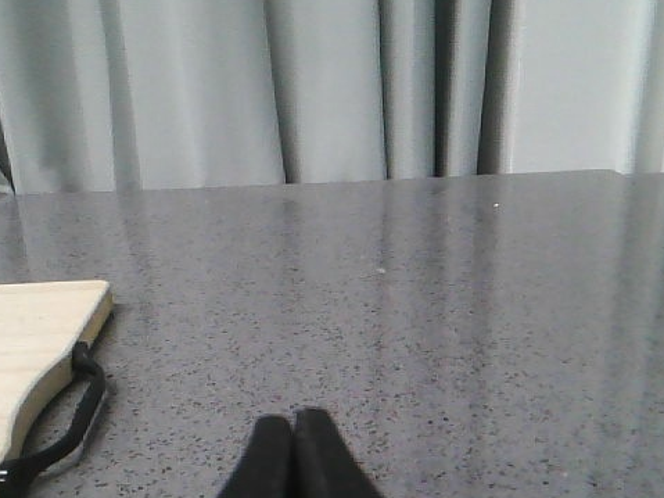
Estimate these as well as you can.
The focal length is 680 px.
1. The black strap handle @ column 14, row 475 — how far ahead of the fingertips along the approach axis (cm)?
about 11.6 centimetres
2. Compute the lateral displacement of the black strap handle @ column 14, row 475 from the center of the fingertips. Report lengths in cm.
10.5 centimetres left
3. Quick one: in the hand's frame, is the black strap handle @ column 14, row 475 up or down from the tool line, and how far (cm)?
8.8 centimetres down
